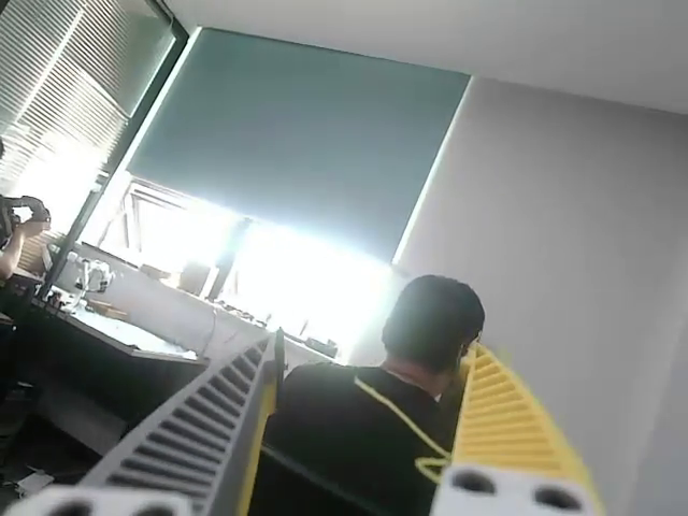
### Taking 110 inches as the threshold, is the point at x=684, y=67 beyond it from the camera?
no

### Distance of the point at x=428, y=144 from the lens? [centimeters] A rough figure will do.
184 centimeters

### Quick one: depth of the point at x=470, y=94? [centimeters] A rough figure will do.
183 centimeters

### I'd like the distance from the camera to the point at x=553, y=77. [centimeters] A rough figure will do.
168 centimeters

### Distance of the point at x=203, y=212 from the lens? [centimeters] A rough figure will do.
221 centimeters

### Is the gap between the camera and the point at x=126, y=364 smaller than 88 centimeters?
no

